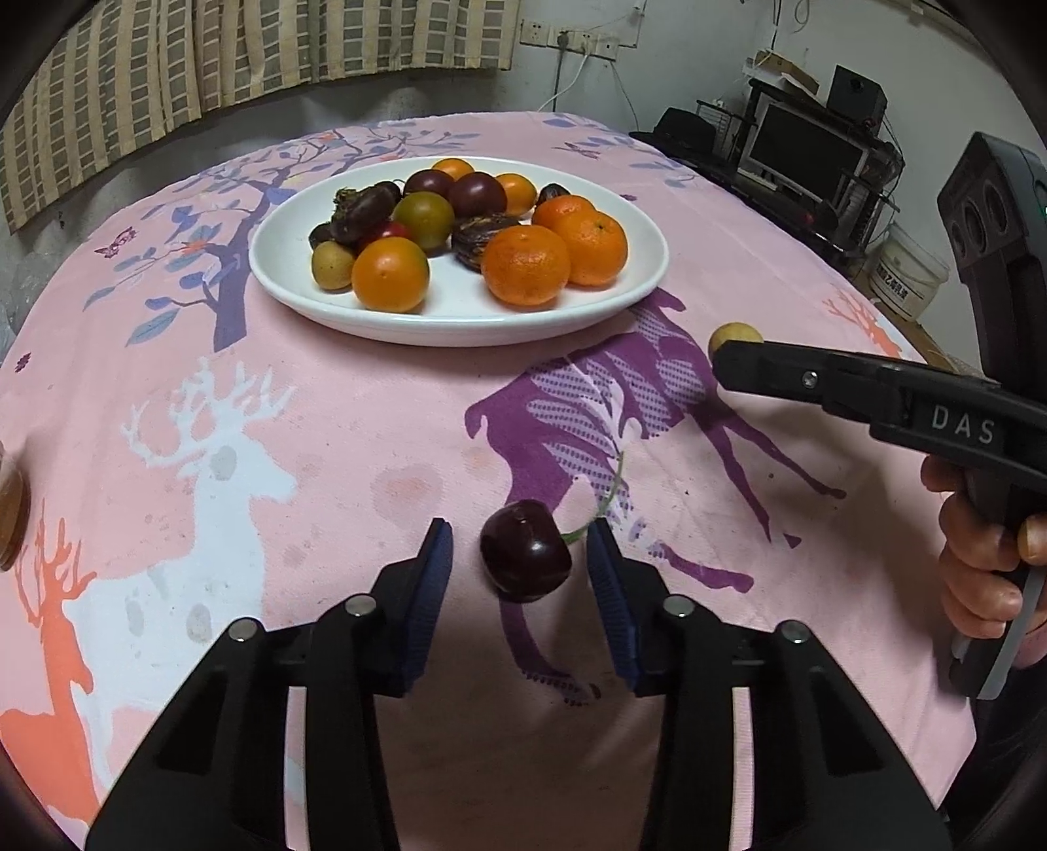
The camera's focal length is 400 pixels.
depth from camera for the yellow-green fruit at (743, 332)
Use cm. roughly 13.9 centimetres
Can I get the width of the dark cherry at (525, 554) in cm? roughly 2.3 centimetres
In terms of distance to the camera, which is greater: the dark cherry at (525, 554) or the pink printed cloth? the pink printed cloth
